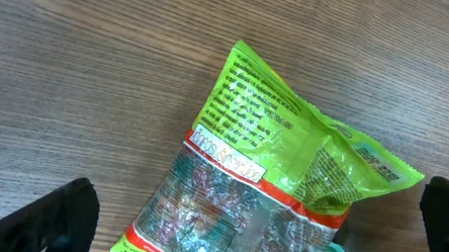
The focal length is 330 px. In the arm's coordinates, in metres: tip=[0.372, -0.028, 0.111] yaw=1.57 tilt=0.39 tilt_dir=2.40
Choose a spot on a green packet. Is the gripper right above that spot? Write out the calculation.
Green packet: pixel (275, 166)
Spot straight below the gripper: (212, 104)
Offset right in the image ≈ 0.033 m
Offset up in the image ≈ -0.032 m
Image right, in the arm's axes = (cos(yaw), sin(yaw)) = (cos(1.57), sin(1.57)) = (0.001, 1.000)
Image up, in the arm's axes = (-sin(yaw), cos(yaw)) = (-1.000, 0.001)
Move = offset right · image right + offset up · image up = 0.033 · (0.001, 1.000) + (-0.032) · (-1.000, 0.001) = (0.032, 0.033) m
New position = tip + move = (0.372, -0.028) + (0.032, 0.033) = (0.404, 0.005) m
Length of the move = √(0.032² + 0.033²) = 0.046 m
Lined up (within 0.02 m)? 0.046 ≥ 0.02, so no
